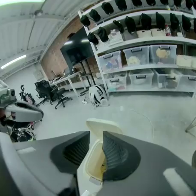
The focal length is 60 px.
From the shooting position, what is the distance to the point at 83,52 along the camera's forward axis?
1.359 metres

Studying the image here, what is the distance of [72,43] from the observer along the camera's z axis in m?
1.302

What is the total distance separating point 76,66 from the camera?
220.2 centimetres

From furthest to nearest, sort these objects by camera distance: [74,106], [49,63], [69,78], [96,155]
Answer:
[49,63]
[69,78]
[74,106]
[96,155]

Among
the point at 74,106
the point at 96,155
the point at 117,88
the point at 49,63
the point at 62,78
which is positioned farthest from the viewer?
the point at 49,63

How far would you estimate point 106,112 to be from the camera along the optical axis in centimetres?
114.9

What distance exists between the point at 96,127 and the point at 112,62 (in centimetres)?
110.6

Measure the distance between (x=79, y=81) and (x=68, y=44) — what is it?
1.444 metres

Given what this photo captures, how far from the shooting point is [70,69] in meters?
2.146

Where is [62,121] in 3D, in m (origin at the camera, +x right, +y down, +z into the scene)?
(-0.838, 0.545, 1.345)

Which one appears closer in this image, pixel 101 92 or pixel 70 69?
pixel 101 92

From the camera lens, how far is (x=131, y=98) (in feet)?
3.977

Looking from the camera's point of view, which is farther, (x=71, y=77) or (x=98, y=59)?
(x=71, y=77)

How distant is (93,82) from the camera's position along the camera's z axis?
6.401 ft

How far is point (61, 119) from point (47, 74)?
162.69 inches

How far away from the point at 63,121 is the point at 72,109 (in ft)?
1.283

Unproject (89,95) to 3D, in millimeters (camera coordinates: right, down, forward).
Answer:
(-173, -58, 1325)

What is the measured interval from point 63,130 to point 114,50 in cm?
205.7

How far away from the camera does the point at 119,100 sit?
129.8 centimetres

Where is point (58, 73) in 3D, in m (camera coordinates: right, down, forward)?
(-2.077, -1.322, 3.011)

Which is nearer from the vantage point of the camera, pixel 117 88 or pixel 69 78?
pixel 117 88

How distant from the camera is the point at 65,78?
6.453 feet

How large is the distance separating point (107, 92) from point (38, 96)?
4559 mm
